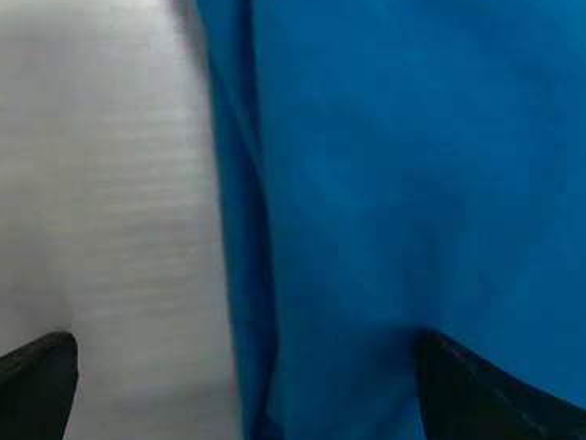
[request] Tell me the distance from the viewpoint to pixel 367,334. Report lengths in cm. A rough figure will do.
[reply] Approximately 14cm.
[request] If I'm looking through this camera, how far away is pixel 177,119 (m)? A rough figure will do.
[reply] Roughly 0.14m from the viewpoint.
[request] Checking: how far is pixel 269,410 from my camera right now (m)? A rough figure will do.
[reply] The depth is 0.15m.
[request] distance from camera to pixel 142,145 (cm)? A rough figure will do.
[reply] The camera is 14cm from pixel 142,145.
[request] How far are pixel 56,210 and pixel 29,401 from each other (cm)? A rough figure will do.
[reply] Close to 4cm.
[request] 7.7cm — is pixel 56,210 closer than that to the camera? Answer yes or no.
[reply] No.
